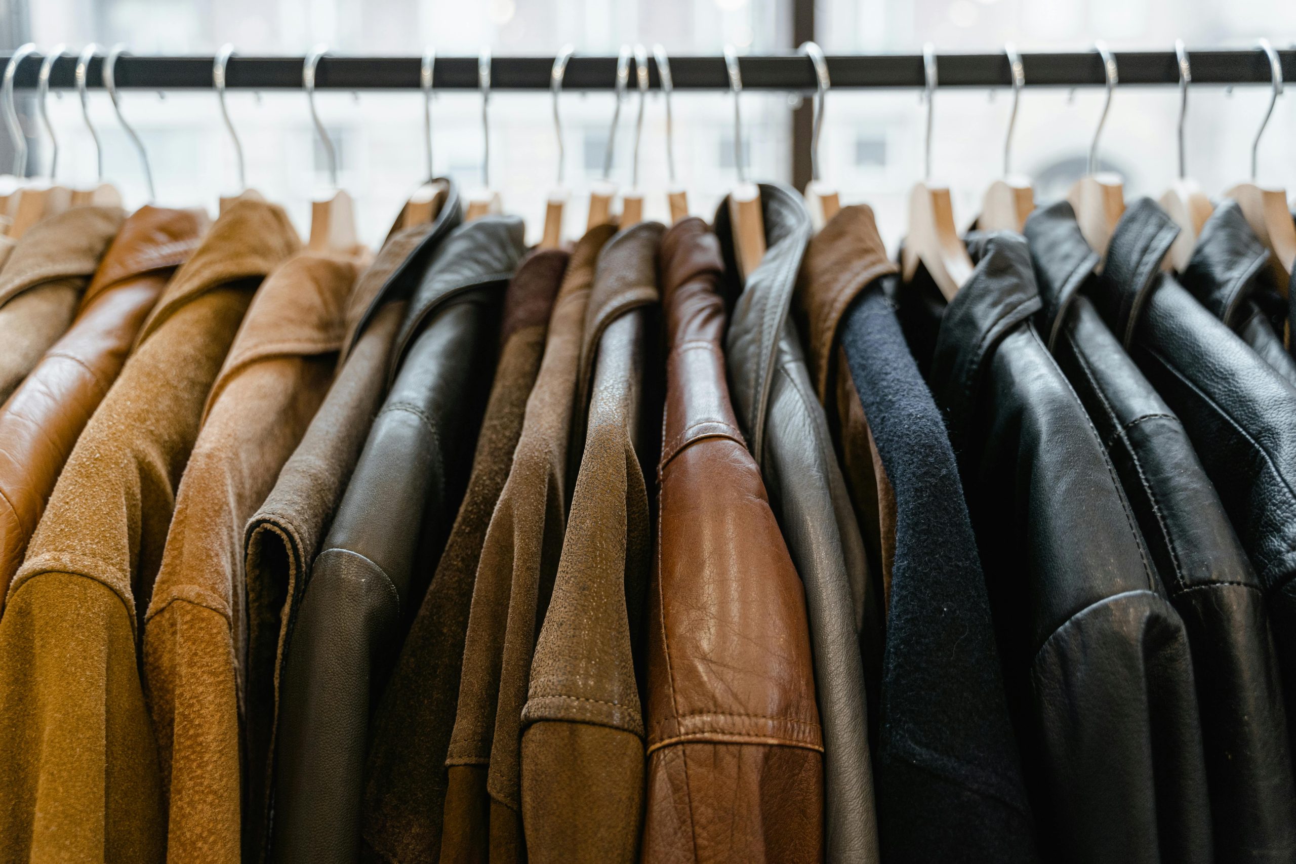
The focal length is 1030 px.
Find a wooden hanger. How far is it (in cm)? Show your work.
Pixel: (935, 216)
Edges: (924, 45), (947, 299)
Apparent span = sqrt((947 - 924)**2 + (299 - 45)**2) = 255 px
Physical span ~ 15.6 cm
Distance from the camera = focal length * physical span / apparent span = 1030 * 15.6 / 255 = 63.0 cm
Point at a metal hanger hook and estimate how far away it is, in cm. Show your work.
Pixel: (121, 117)
Edges: (108, 52), (152, 200)
Apparent span = sqrt((152 - 108)**2 + (200 - 52)**2) = 154 px
Physical span ~ 9.8 cm
Distance from the camera = focal length * physical span / apparent span = 1030 * 9.8 / 154 = 65.5 cm
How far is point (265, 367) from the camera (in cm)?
53.2
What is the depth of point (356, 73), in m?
0.655
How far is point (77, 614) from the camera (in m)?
0.419
